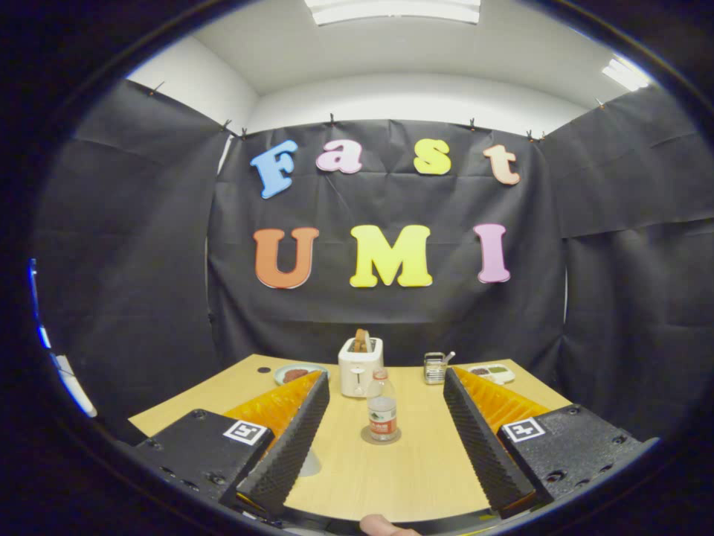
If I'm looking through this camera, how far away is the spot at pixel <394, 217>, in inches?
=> 41.6 inches
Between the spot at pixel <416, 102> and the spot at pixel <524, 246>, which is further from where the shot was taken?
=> the spot at pixel <416, 102>
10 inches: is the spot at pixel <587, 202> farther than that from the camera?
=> yes
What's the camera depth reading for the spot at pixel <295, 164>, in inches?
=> 45.4 inches
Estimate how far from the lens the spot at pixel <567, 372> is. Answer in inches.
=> 30.2 inches
